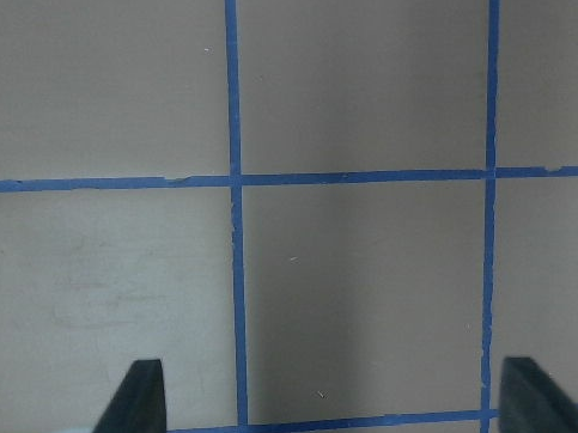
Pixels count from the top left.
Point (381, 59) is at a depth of 0.51 m.
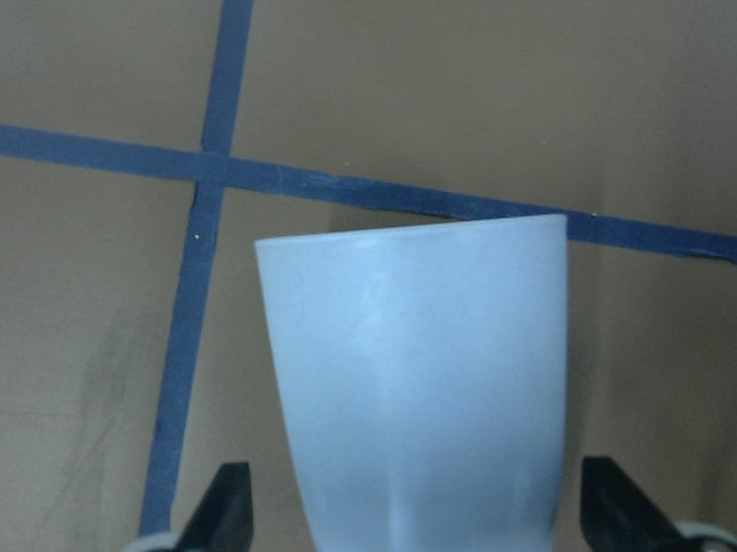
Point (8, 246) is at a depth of 0.18 m.
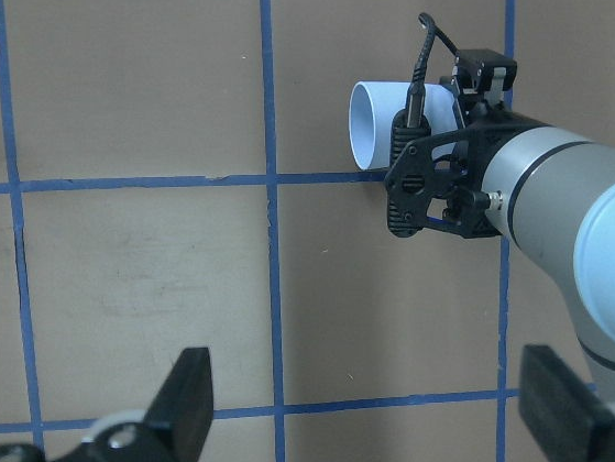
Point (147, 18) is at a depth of 0.48 m.
